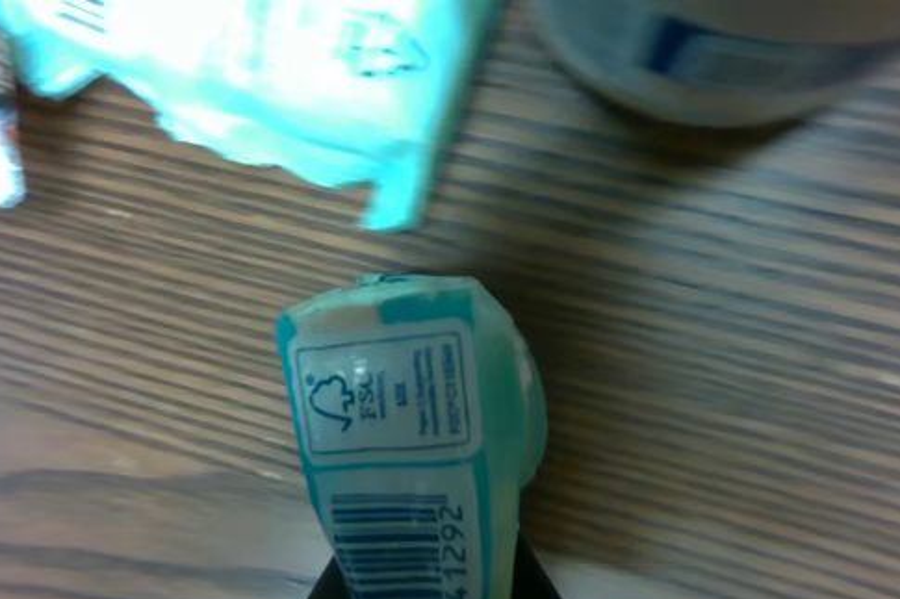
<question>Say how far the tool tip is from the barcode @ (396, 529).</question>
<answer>35 millimeters.</answer>
